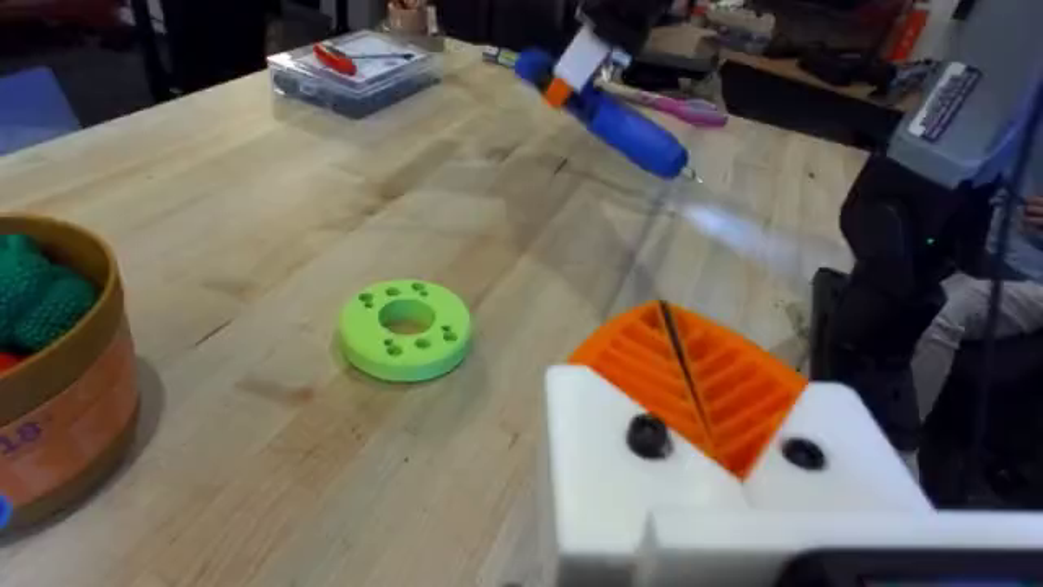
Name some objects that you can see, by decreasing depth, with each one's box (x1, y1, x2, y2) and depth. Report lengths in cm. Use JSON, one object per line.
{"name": "clear plastic organizer box", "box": [267, 31, 440, 119], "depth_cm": 70.4}
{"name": "green plastic ring", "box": [339, 280, 471, 382], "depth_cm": 41.4}
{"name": "green textured ball", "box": [0, 235, 98, 354], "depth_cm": 27.6}
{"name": "brown pot", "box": [0, 215, 139, 530], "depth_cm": 25.5}

